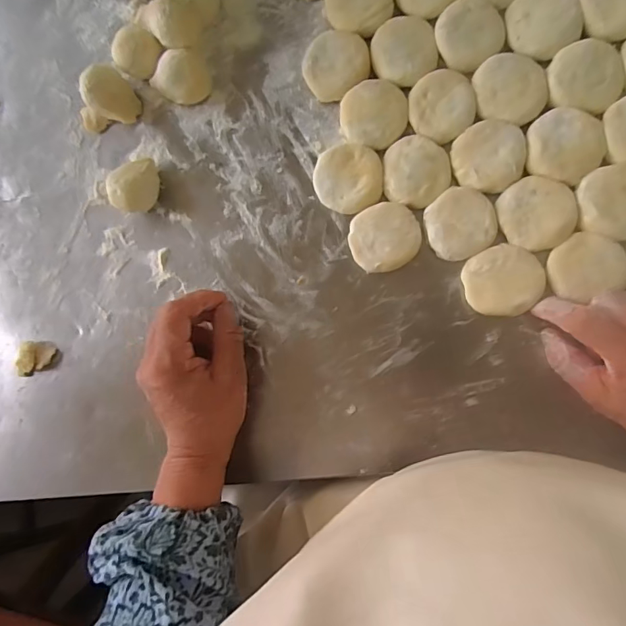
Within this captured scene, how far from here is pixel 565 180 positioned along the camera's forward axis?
0.356 m

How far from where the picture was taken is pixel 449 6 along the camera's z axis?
1.228ft

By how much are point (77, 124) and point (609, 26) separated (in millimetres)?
469

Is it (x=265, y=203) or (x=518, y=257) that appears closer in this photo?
(x=518, y=257)

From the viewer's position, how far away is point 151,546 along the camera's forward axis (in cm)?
30.3

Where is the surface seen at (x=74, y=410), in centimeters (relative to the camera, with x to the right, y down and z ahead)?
(-22.5, 9.2, 42.5)

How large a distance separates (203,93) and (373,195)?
0.182m

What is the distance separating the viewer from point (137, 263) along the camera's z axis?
42.1cm

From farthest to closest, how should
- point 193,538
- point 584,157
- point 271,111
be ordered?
point 271,111 > point 584,157 > point 193,538

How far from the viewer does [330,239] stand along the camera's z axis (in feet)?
1.302

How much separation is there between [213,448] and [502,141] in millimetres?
335

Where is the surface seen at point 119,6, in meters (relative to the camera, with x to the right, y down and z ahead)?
(-0.183, -0.291, 0.428)

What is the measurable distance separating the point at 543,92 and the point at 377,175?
145 millimetres

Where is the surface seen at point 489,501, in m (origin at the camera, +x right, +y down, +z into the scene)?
(0.084, 0.090, 0.216)

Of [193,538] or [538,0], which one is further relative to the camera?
[538,0]

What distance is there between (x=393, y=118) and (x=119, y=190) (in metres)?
0.240

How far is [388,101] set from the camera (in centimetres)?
37.5

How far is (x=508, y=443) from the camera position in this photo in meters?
0.362

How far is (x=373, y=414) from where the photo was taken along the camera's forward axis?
38.2 centimetres

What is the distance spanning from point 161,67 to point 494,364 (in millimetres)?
377

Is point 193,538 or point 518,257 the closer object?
point 193,538

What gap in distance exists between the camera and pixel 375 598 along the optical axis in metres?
0.189

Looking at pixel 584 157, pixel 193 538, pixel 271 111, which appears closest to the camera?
pixel 193 538
